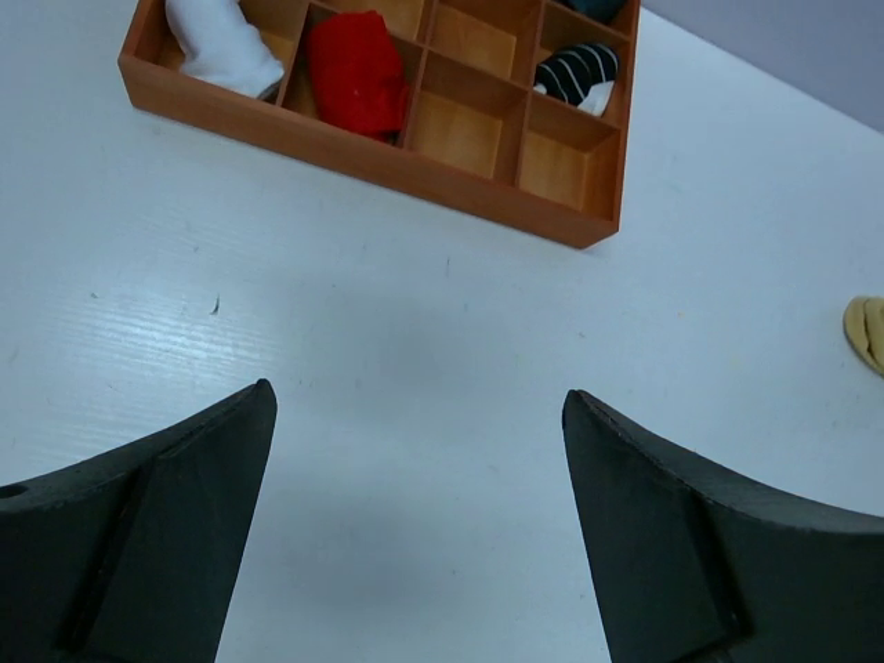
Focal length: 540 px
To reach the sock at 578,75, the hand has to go right.
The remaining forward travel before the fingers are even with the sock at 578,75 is 35.5 centimeters.
